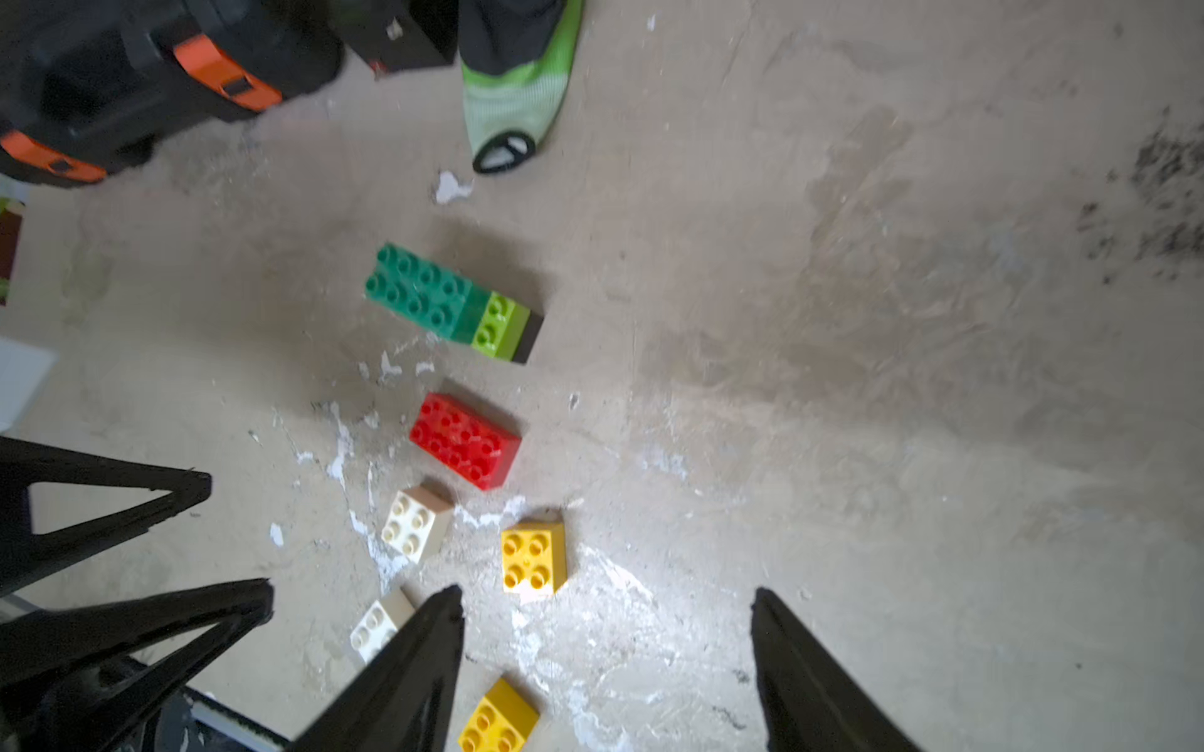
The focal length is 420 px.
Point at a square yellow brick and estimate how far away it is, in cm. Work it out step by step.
Location: (533, 541)
Endpoints: (503, 560), (565, 558)
Apparent span = √((565 - 503)² + (560 - 558)²) = 62 px
Actual span ≈ 3.5 cm
Distance from the camera = focal length × actual span / apparent span = 420 × 3.5 / 62 = 23.7 cm
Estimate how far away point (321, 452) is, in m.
0.314
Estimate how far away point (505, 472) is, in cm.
26.3
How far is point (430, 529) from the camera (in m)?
0.259
